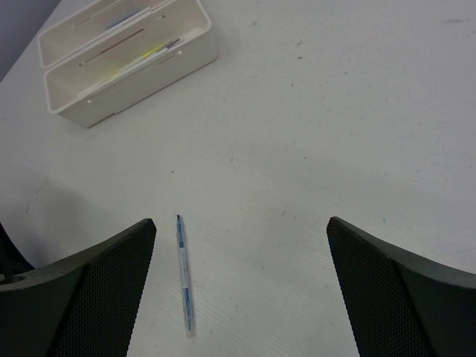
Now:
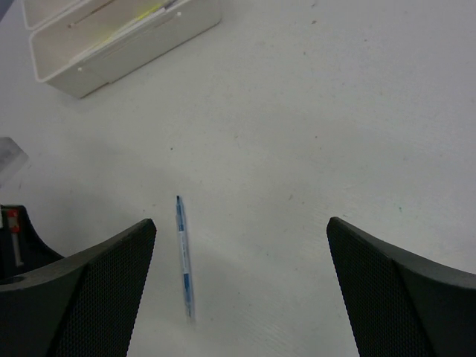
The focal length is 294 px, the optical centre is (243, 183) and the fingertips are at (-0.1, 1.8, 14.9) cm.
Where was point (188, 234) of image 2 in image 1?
[187, 250]
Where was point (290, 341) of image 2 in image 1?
[287, 351]
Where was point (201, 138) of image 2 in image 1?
[200, 162]
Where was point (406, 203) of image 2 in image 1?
[389, 215]
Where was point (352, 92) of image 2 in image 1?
[335, 117]
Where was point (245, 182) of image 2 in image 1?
[240, 201]
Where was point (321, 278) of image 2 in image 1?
[314, 288]
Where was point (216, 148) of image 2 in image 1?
[214, 170]
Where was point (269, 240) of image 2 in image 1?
[264, 254]
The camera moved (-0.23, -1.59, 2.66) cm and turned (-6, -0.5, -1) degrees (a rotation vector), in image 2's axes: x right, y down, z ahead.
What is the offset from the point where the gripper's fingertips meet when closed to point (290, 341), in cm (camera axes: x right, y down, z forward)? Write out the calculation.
Match in image 1: (287, 351)
Lens distortion: small
Corrected for the turn = (287, 351) rotated by (6, 0.5, 1) degrees = (285, 313)
Shift in y = 313 − 341 = -28 px
Pixels from centre = 313 − 183 = 130 px
Depth = (focal length × move down − pixels from centre × move ahead) / shift = (294 × (-1.59) − 130 × 2.66) / (-28) = (-467.46 − 345.8) / (-28) = -813.26 / (-28) = 29.0 cm
Right of the camera ≈ 4.6 cm
Down from the camera ≈ 15.8 cm
Offset = (right, down, depth) − fingertips = (4.6, 15.8, 29.0) − (-0.1, 1.8, 14.9) = (4.7, 14.0, 14.1) cm
Between the fingers? no
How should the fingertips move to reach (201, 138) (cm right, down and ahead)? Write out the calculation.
Match in image 1: (200, 162)
Lens distortion: small
Corrected for the turn = (200, 162) rotated by (6, 0.5, 1) degrees = (203, 130)
Shift in y = 130 − 138 = -8 px, too small to triangulate
Estimated depth ≈ 37.4 cm
Right of the camera = (x − centre x) × depth / focal length = (201 − 243) × 37.4 / 294 = -5.3 cm
Down from the camera = (y − centre y) × depth / focal length = (138 − 183) × 37.4 / 294 = -5.7 cm
Offset = (right, down, depth) − fingertips = (-5.3, -5.7, 37.4) − (-0.1, 1.8, 14.9) = (-5.2, -7.5, 22.5) cm
Between the fingers? no
